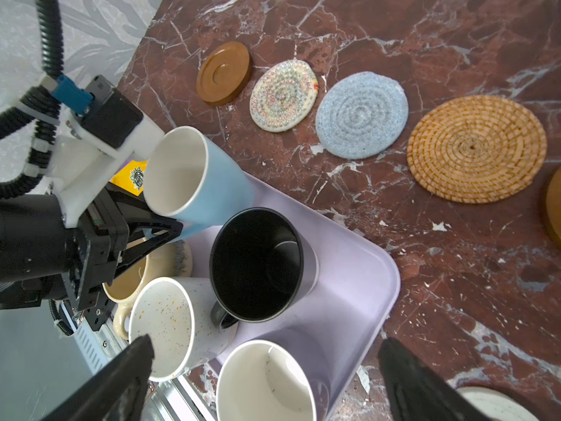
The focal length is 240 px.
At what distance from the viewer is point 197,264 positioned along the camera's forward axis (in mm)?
342

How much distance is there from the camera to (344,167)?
0.299m

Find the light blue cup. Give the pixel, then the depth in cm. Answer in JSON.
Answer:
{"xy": [189, 179], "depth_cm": 26.6}

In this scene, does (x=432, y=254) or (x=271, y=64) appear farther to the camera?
(x=271, y=64)

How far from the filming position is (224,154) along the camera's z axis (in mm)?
235

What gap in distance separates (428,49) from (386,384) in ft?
1.112

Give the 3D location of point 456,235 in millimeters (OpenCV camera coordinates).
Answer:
(168, 23, 243)

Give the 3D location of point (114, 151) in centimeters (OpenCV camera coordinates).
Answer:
(-11.5, -3.8, 15.6)

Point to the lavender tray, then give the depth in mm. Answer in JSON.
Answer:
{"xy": [352, 284], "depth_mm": 262}

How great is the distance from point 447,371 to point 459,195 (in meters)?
0.151

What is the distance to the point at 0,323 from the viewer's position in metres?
0.513

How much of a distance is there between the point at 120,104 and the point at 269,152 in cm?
21.7

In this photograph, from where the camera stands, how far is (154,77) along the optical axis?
1.627 ft

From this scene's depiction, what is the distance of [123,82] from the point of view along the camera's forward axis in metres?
0.542

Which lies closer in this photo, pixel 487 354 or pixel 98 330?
pixel 487 354

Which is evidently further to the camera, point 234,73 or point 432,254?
point 234,73

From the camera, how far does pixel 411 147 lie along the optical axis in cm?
27.2

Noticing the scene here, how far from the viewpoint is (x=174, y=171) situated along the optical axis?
253mm

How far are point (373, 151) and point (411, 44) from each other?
136 mm
